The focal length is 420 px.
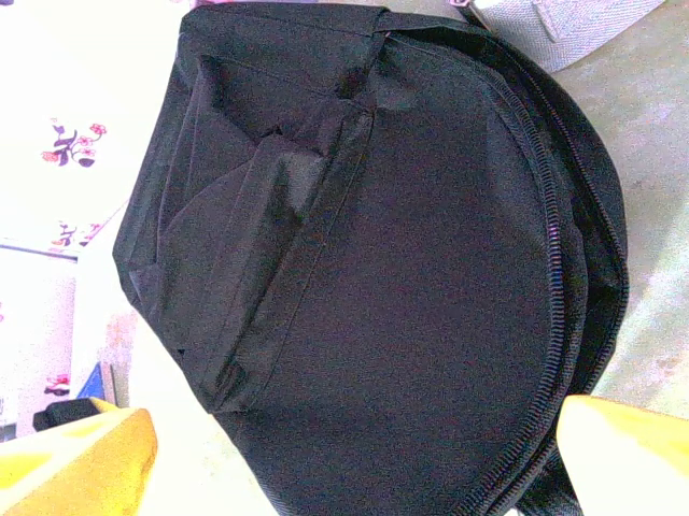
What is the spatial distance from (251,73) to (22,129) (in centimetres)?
39.9

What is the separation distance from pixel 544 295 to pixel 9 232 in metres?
0.85

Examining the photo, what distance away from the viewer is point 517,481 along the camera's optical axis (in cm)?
14.8

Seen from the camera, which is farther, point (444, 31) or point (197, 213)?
point (197, 213)

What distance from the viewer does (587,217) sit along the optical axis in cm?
16.1

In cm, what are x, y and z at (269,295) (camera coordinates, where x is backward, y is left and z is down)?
(-28.2, 5.2, 2.4)

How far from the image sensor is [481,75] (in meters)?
0.19

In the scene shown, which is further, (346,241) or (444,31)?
(346,241)

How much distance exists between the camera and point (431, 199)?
0.711 feet

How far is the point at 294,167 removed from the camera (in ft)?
0.84

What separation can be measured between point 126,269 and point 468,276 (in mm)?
336

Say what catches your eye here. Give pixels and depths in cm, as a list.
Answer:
- white case (581, 27): 21.0 cm
- student bag (409, 280): 21.9 cm

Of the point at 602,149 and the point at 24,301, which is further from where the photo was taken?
the point at 24,301

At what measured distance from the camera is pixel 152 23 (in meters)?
0.43

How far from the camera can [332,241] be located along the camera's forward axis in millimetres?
262

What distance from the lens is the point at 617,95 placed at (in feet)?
0.72

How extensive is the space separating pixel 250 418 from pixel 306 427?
0.06 metres

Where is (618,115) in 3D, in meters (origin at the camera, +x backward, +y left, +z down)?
(-0.217, -0.142, -0.075)
